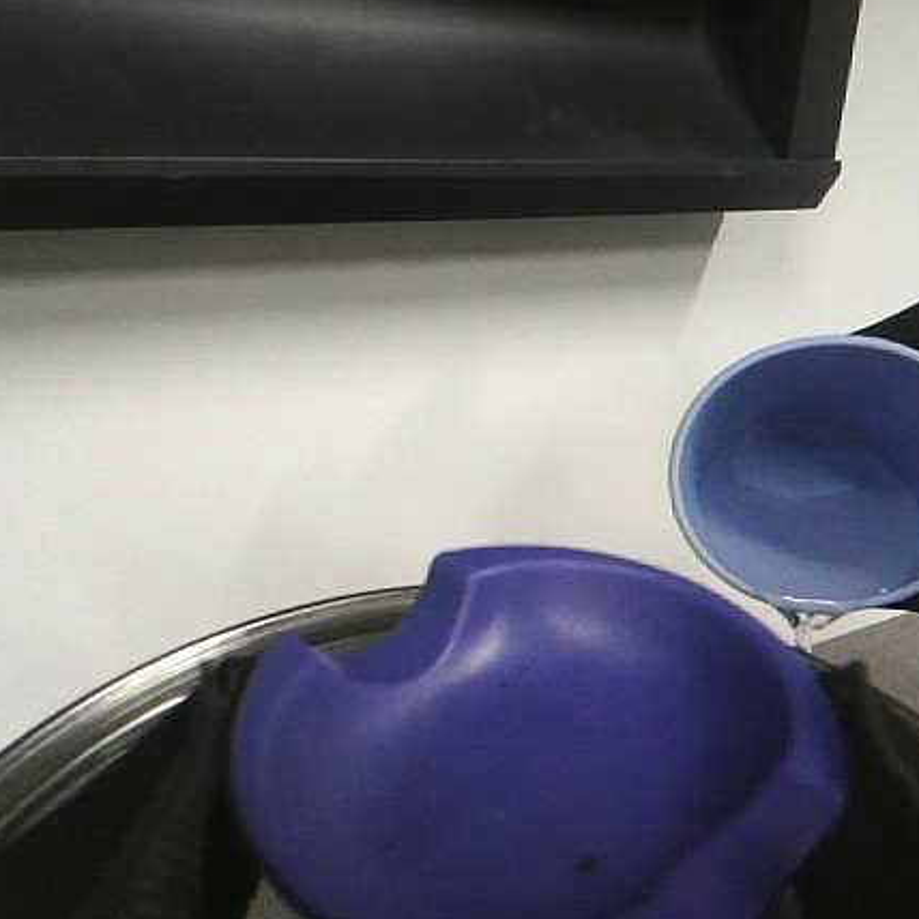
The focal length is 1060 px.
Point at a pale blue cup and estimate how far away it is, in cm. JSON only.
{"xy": [836, 460], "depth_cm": 33.2}
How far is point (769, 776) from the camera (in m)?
0.093
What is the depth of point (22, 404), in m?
0.399
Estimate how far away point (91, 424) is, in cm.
41.5
